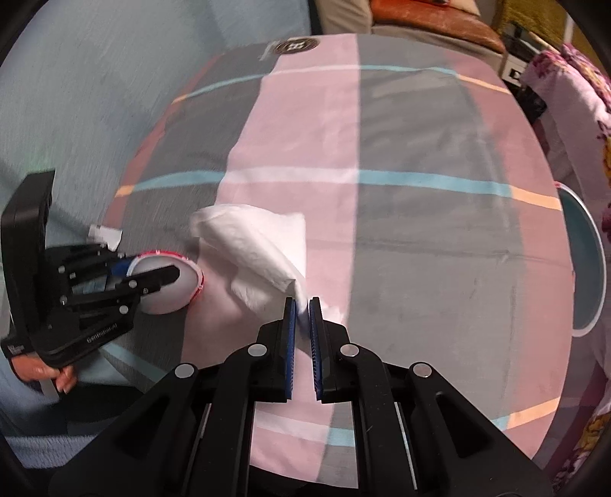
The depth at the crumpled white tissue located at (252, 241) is 12.7 cm.
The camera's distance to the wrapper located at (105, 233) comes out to 23.2 cm.
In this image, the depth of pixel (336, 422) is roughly 13.3 cm.
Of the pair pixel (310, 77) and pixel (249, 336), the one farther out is pixel (310, 77).
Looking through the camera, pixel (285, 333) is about 8.8 cm away.
